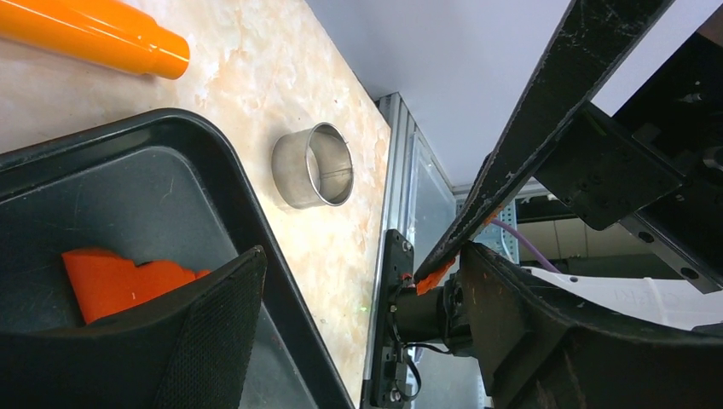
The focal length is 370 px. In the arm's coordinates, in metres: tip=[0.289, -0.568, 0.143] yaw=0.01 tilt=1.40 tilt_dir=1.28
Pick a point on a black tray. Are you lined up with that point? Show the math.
Black tray: pixel (131, 187)
Going straight down, the gripper lands at: (178, 276)
Error right in the image ≈ -0.038 m
Error up in the image ≈ 0.040 m
Image right, in the arm's axes = (cos(yaw), sin(yaw)) = (cos(0.01), sin(0.01)) = (1.000, 0.010)
Image up, in the arm's axes = (-sin(yaw), cos(yaw)) = (-0.010, 1.000)
Move = error right * image right + error up * image up = -0.038 * (1.000, 0.010) + 0.040 * (-0.010, 1.000) = (-0.038, 0.040) m
New position = tip + move = (0.289, -0.568) + (-0.038, 0.040) = (0.251, -0.528) m
Distance to move = sqrt((-0.038)^2 + 0.040^2) = 0.055 m
Lined up (within 0.02 m)? 0.055 >= 0.02, so no
